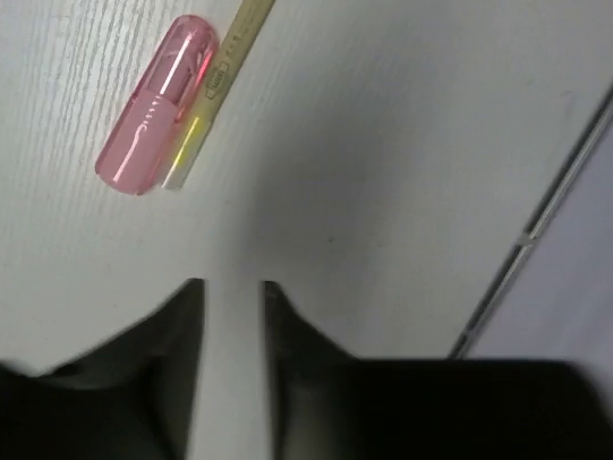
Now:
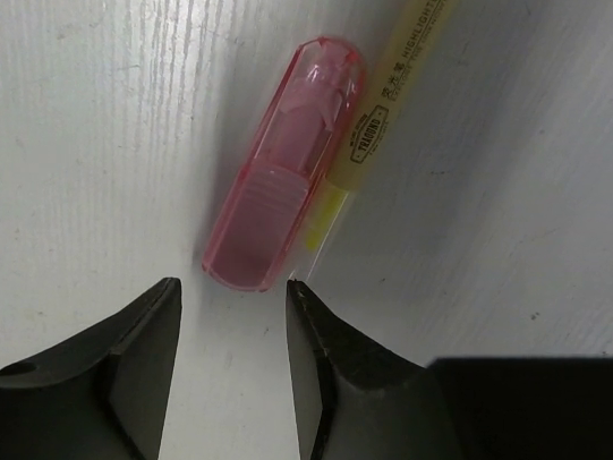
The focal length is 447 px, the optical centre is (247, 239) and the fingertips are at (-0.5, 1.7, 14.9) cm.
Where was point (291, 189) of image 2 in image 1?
[165, 112]
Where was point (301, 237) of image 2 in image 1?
[170, 152]
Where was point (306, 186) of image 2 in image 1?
[175, 112]
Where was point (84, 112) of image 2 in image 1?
[22, 43]
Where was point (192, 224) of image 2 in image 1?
[91, 140]
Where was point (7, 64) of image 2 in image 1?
out of view
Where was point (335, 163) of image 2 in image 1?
[196, 98]
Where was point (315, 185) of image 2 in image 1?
[182, 112]
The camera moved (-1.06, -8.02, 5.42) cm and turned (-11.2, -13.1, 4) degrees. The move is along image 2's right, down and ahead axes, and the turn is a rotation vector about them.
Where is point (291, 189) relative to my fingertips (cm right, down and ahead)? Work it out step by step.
In image 1: (165, 112)
Lens distortion: small
With the camera's turn undone = (165, 112) rotated by (11.2, 13.1, -4) degrees = (254, 17)
Shift in y = 17 − 189 = -172 px
Pixels from centre = 17 − 239 = -222 px
Depth = (focal length × move down − pixels from centre × move ahead) / shift = (447 × (-8.02) − (-222) × 5.42) / (-172) = (-3584.94 − (-1203.24)) / (-172) = -2381.7 / (-172) = 13.8 cm
Right of the camera = (x − centre x) × depth / focal length = (291 − 247) × 13.8 / 447 = 1.4 cm
Down from the camera = (y − centre y) × depth / focal length = (189 − 239) × 13.8 / 447 = -1.5 cm
From the fingertips = (right, down, depth) − fingertips = (1.4, -1.5, 13.8) − (-0.5, 1.7, 14.9) = (1.9, -3.2, -1.1) cm
Between the fingers? no
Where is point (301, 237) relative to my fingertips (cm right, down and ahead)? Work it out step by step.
In image 1: (170, 152)
Lens distortion: small
With the camera's turn undone = (170, 152) rotated by (11.2, 13.1, -4) degrees = (262, 61)
Shift in y = 61 − 237 = -176 px
Pixels from centre = 61 − 239 = -178 px
Depth = (focal length × move down − pixels from centre × move ahead) / shift = (447 × (-8.02) − (-178) × 5.42) / (-176) = (-3584.94 − (-964.76)) / (-176) = -2620.18 / (-176) = 14.9 cm
Right of the camera = (x − centre x) × depth / focal length = (301 − 247) × 14.9 / 447 = 1.8 cm
Down from the camera = (y − centre y) × depth / focal length = (237 − 239) × 14.9 / 447 = -0.1 cm
From the fingertips = (right, down, depth) − fingertips = (1.8, -0.1, 14.9) − (-0.5, 1.7, 14.9) = (2.3, -1.8, 0.0) cm
Between the fingers? maybe
